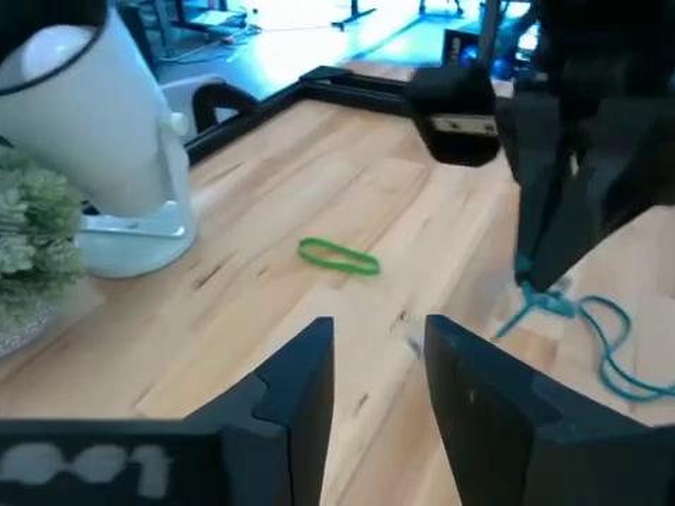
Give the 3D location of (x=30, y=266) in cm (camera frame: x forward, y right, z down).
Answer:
(24.4, -16.5, 0.7)

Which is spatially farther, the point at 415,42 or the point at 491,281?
the point at 415,42

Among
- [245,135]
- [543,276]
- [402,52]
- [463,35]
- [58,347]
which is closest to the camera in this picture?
[543,276]

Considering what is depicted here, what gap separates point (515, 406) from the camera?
6.4 cm

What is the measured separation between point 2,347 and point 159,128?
0.177 m

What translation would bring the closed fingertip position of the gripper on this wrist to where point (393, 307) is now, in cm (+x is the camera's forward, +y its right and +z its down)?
(22.3, 2.9, 1.9)

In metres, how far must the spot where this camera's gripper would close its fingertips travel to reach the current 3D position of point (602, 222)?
0.127

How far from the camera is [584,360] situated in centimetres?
28.8

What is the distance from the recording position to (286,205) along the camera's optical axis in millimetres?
443

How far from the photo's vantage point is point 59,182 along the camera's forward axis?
0.274 meters

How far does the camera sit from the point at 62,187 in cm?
27.5

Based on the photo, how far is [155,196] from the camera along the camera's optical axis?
14.16 inches

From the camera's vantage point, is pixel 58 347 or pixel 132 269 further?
pixel 132 269

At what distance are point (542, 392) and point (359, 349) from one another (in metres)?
0.240

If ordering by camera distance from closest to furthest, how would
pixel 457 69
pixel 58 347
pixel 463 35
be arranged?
1. pixel 457 69
2. pixel 58 347
3. pixel 463 35

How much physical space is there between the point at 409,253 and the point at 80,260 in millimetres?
241

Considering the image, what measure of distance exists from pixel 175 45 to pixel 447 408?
412.6 centimetres

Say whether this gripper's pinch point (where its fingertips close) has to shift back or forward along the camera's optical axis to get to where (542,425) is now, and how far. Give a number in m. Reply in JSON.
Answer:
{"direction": "back", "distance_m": 0.051}

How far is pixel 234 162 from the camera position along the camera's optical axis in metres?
0.518

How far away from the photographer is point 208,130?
0.542 metres

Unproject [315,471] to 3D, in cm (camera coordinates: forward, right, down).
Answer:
(7.4, -0.4, 3.6)

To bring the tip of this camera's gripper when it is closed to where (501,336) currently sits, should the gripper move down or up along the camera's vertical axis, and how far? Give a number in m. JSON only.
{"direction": "down", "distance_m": 0.036}

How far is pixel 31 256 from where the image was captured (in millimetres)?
247

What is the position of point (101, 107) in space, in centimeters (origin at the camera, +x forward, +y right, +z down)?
(28.1, -14.5, -9.0)

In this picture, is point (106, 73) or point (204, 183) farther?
point (204, 183)

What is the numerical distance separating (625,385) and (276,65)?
3.253m

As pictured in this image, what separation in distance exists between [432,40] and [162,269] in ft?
11.171
